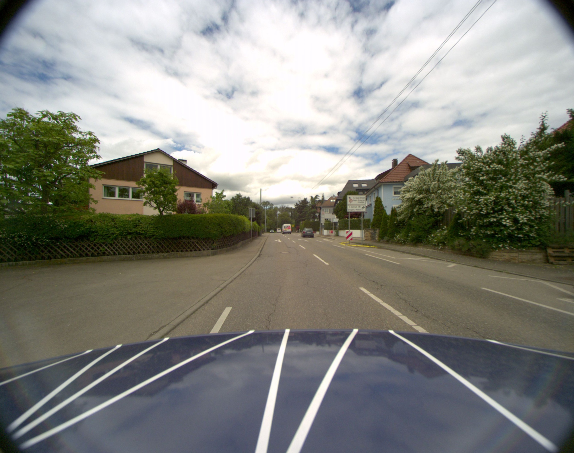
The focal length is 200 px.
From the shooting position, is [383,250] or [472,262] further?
[383,250]

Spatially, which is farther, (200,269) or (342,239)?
(342,239)

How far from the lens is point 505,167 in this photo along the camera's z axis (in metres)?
8.28

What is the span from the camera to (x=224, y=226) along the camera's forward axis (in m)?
11.2

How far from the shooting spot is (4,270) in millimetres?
8246

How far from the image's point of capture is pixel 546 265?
27.0 feet

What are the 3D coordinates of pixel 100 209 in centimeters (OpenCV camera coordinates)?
(-1641, -170, 1763)

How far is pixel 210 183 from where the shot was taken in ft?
72.5

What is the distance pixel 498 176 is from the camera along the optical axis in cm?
857

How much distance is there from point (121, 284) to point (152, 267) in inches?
93.8

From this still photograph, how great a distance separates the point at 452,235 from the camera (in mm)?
11014

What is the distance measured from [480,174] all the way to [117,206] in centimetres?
2564

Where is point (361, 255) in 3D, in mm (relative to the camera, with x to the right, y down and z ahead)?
(4280, 1536, 11675)

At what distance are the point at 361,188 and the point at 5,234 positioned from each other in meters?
47.4

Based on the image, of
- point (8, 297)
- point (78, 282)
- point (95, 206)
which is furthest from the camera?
point (95, 206)

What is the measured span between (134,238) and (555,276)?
16.4m

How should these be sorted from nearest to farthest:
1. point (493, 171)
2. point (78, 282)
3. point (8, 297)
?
1. point (8, 297)
2. point (78, 282)
3. point (493, 171)

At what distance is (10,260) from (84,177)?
4.43 meters

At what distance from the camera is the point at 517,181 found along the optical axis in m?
7.95

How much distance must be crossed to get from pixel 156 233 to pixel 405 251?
14.4m

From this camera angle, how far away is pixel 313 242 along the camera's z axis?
20.6 metres

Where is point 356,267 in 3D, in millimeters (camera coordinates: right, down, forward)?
(2763, 1550, 8102)
